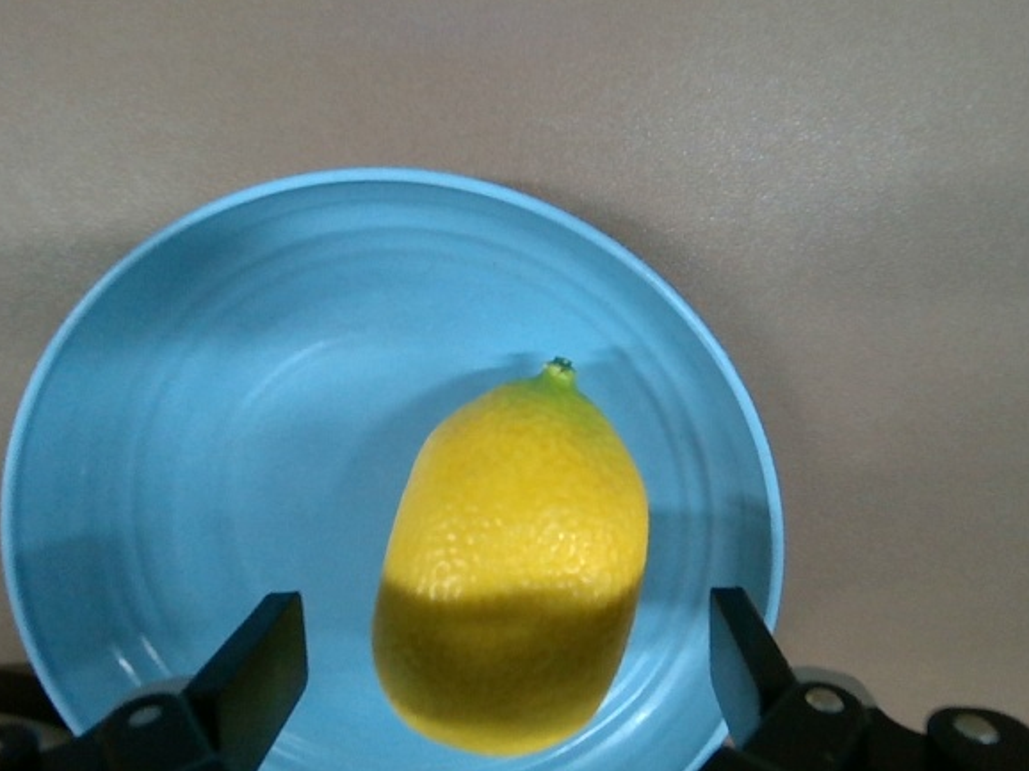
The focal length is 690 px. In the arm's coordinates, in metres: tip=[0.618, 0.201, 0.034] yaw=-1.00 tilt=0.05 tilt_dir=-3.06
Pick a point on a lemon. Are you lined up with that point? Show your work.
Lemon: pixel (520, 533)
Spot straight below the gripper: (508, 599)
Offset right in the picture ≈ 0.005 m
Offset up in the picture ≈ 0.026 m
Picture right, in the arm's axes = (cos(yaw), sin(yaw)) = (cos(-1.00), sin(-1.00)) = (0.540, -0.841)
Picture up, in the arm's axes = (-sin(yaw), cos(yaw)) = (0.841, 0.540)
Move = offset right · picture right + offset up · picture up = 0.005 · (0.540, -0.841) + 0.026 · (0.841, 0.540) = (0.025, 0.010) m
Goal = tip + move = (0.618, 0.201) + (0.025, 0.010) = (0.643, 0.211) m
Length of the move = √(0.025² + 0.010²) = 0.027 m
Lined up (within 0.02 m)? 0.027 ≥ 0.02, so no
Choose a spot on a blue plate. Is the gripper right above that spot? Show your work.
Blue plate: pixel (232, 408)
Spot straight below the gripper: (508, 599)
Offset right in the picture ≈ -0.077 m
Offset up in the picture ≈ 0.039 m
Picture right, in the arm's axes = (cos(yaw), sin(yaw)) = (cos(-1.00), sin(-1.00)) = (0.540, -0.841)
Picture up, in the arm's axes = (-sin(yaw), cos(yaw)) = (0.841, 0.540)
Move = offset right · picture right + offset up · picture up = -0.077 · (0.540, -0.841) + 0.039 · (0.841, 0.540) = (-0.009, 0.086) m
Goal = tip + move = (0.618, 0.201) + (-0.009, 0.086) = (0.609, 0.287) m
Length of the move = √((-0.009)² + 0.086²) = 0.086 m
Lined up (within 0.02 m)? 0.086 ≥ 0.02, so no
